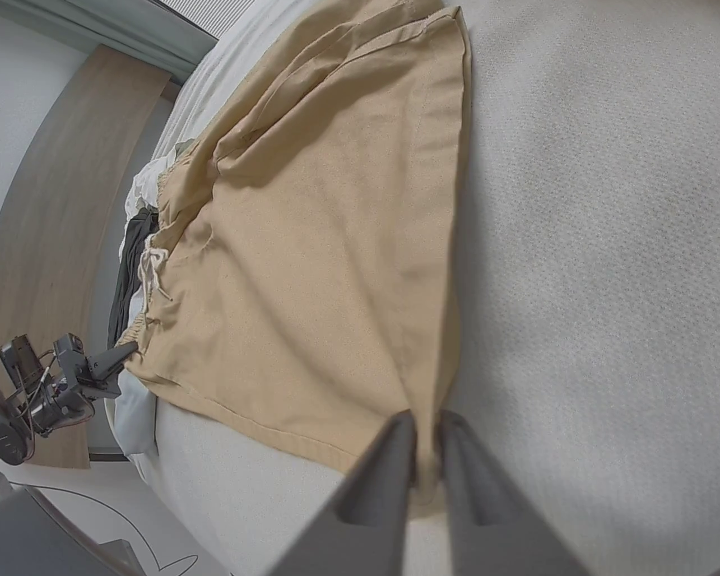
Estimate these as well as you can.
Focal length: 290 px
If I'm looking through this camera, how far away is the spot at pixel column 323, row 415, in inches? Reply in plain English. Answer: The z-distance from the camera to the spot at pixel column 323, row 415 is 5.7 inches.
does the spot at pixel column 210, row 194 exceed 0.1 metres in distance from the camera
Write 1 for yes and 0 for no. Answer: 1
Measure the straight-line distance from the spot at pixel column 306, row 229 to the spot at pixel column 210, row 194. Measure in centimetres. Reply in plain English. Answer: The actual distance between the spot at pixel column 306, row 229 and the spot at pixel column 210, row 194 is close to 18.0 centimetres.
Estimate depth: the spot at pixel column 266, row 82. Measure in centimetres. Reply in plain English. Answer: The spot at pixel column 266, row 82 lies at roughly 22.2 centimetres from the camera.
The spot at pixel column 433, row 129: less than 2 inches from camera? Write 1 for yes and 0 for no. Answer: 0
